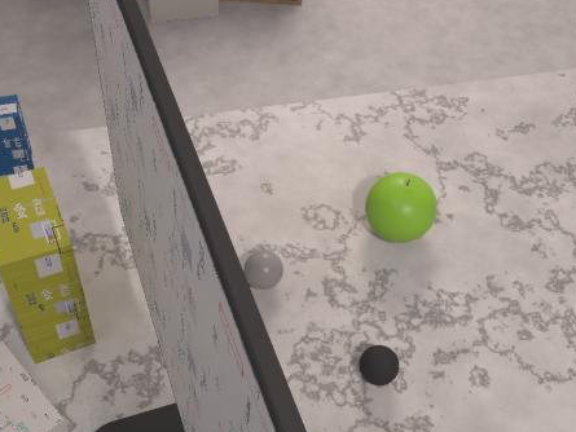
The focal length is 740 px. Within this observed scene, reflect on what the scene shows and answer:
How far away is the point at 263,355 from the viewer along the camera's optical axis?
256mm

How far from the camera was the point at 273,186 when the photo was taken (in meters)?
0.91

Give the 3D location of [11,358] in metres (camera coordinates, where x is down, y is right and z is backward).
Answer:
(0.136, -0.263, -0.704)

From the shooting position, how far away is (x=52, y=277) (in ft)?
2.12

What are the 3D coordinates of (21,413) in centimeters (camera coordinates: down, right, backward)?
(17.9, -24.1, -67.1)

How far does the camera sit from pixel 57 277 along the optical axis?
64.8cm

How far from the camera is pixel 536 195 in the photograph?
0.93 metres

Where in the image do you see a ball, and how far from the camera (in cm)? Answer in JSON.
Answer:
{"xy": [263, 269], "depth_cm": 77.8}

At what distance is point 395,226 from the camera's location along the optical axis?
0.82 metres

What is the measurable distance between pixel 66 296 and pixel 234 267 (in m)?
0.44

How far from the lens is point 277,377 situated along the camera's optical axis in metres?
0.25

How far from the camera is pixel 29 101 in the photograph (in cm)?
193.1
